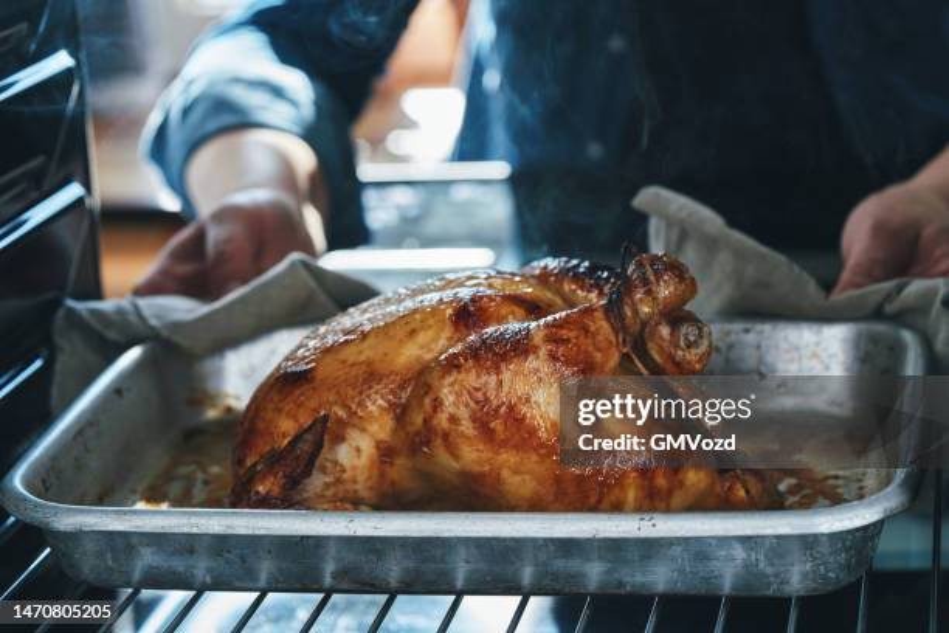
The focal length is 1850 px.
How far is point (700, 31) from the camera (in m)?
1.28
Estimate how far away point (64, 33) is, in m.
1.00
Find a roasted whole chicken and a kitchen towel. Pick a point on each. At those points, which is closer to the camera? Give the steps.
Roasted whole chicken: at (478, 394), depth ≈ 86.1 cm
Kitchen towel: at (194, 320), depth ≈ 104.1 cm
Depths: 86.1 < 104.1
Answer: roasted whole chicken
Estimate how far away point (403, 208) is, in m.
1.33
